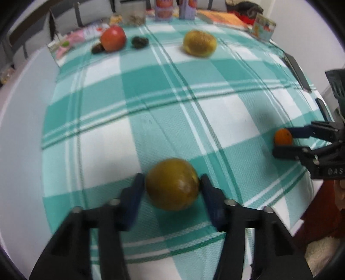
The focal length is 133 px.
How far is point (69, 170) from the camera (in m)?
0.13
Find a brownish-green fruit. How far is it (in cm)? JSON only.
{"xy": [172, 184], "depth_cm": 9.5}
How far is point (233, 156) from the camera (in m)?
0.15
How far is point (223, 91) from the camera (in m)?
0.19
